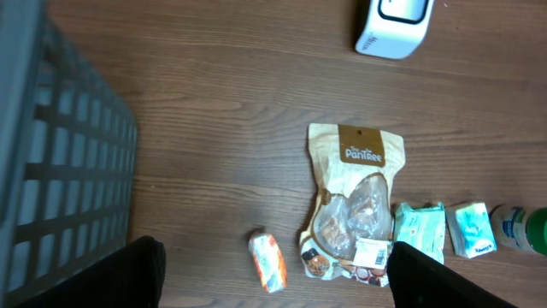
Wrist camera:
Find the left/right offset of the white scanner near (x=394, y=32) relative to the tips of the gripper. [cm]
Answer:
Best guess: 17.1 cm to the right.
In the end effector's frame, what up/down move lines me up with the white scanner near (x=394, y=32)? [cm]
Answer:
Go 5.5 cm up.
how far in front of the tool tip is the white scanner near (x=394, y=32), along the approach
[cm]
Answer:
About 36.1 cm along the axis.
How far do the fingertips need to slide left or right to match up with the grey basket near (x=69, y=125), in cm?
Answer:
14.4 cm to the left, roughly.
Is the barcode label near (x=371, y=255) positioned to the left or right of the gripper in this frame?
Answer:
My answer: right.
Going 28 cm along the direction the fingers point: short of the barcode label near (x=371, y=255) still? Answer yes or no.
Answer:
no
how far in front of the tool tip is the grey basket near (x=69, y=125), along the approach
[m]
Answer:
Roughly 0.112 m.
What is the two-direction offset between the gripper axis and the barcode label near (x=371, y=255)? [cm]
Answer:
Move the gripper 13.5 cm to the right and 22.3 cm down.
